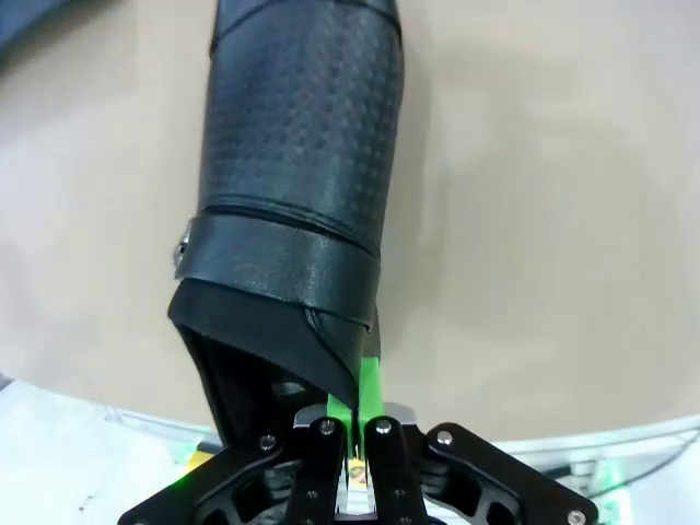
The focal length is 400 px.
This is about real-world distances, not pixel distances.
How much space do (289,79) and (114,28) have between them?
220 mm

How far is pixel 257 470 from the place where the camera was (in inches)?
3.64

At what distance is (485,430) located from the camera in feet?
0.860

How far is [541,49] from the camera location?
168mm

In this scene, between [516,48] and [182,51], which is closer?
[516,48]

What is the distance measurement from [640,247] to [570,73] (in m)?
0.108

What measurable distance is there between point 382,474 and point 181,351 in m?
0.261

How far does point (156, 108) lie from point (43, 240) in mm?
197

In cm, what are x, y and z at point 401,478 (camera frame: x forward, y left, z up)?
(8.3, -1.2, -4.8)

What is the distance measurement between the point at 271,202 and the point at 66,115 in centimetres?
27.4

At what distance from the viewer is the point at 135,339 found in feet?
1.020

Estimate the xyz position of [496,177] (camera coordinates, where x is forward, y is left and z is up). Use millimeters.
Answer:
(199, -78, 50)

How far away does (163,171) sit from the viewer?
243mm

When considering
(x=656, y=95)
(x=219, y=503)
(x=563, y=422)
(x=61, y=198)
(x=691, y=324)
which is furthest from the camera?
(x=61, y=198)

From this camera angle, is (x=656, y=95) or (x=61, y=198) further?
(x=61, y=198)

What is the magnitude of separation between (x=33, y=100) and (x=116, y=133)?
12.4cm

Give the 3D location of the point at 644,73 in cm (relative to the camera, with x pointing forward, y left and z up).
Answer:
(15.5, -16.2, 10.8)

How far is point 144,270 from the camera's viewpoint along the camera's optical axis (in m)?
0.278

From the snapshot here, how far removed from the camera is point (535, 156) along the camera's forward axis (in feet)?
0.622

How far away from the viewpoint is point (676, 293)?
19.2 cm

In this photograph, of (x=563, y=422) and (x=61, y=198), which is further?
(x=61, y=198)

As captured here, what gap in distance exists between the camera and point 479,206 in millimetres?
207

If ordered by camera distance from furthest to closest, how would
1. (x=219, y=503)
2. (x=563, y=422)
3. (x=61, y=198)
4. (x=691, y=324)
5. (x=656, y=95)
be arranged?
(x=61, y=198), (x=563, y=422), (x=691, y=324), (x=656, y=95), (x=219, y=503)
